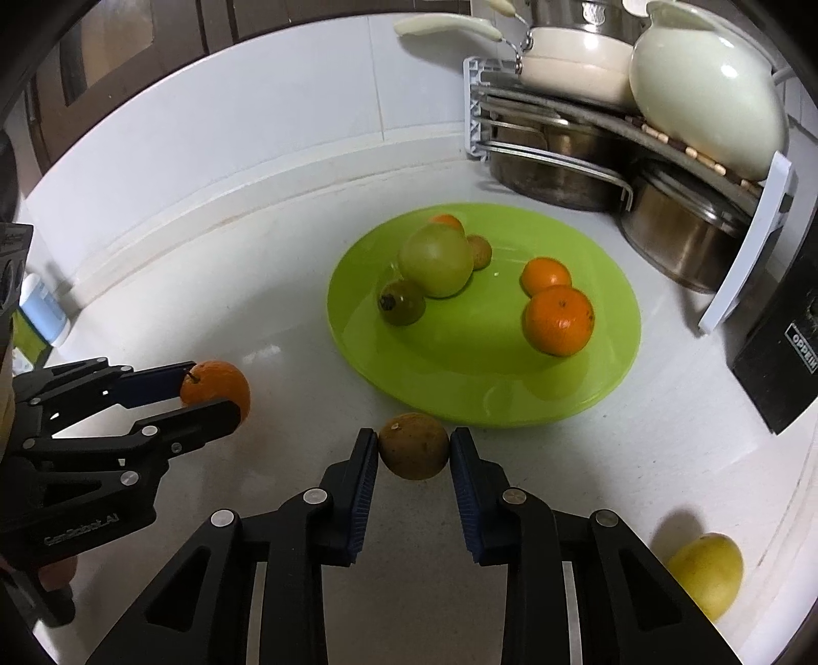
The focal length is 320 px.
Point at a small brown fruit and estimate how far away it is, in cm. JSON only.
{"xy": [413, 452], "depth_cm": 11.0}
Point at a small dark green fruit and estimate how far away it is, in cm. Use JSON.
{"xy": [401, 301], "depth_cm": 18.5}
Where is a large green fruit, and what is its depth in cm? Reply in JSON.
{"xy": [435, 260], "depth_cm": 18.6}
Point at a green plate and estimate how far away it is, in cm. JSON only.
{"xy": [608, 369], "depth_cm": 15.4}
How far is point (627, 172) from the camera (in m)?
0.24
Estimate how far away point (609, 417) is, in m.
0.15
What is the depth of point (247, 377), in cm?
19.3
